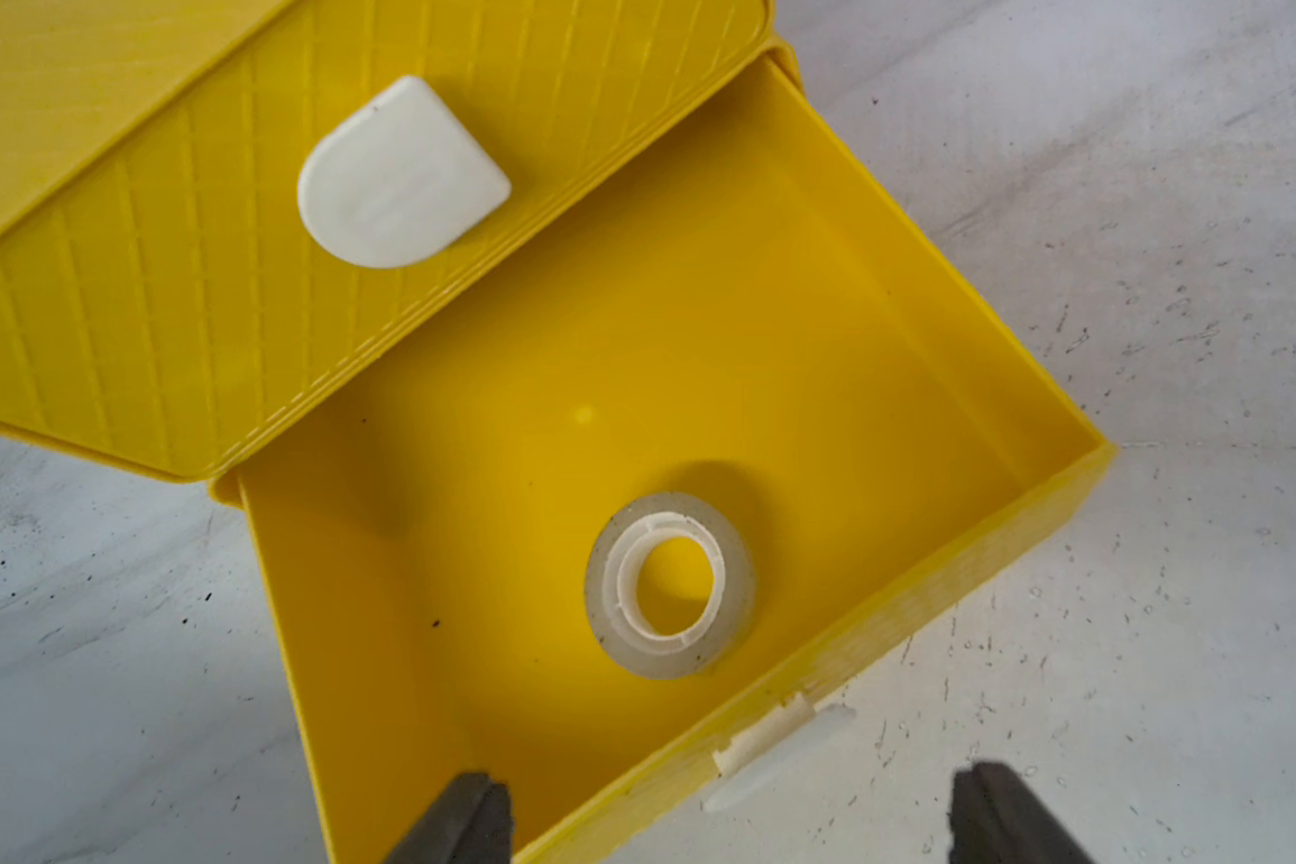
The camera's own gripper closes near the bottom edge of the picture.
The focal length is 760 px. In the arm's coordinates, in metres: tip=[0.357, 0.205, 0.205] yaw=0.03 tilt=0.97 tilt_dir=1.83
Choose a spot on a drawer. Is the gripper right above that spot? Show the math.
Drawer: at (731, 339)
Where the gripper would land: (900, 800)
Offset right in the image ≈ -0.032 m
Offset up in the image ≈ 0.123 m
Image right, in the arm's axes = (cos(yaw), sin(yaw)) = (cos(0.03), sin(0.03)) = (1.000, 0.030)
Image up, in the arm's axes = (-sin(yaw), cos(yaw)) = (-0.030, 1.000)
Move = offset right * image right + offset up * image up = -0.032 * (1.000, 0.030) + 0.123 * (-0.030, 1.000) = (-0.036, 0.122) m
Target = tip + move = (0.357, 0.205) + (-0.036, 0.122) = (0.321, 0.327) m
Distance to move = sqrt((-0.036)^2 + 0.122^2) = 0.127 m
Lined up (within 0.02 m)? 0.127 >= 0.02, so no
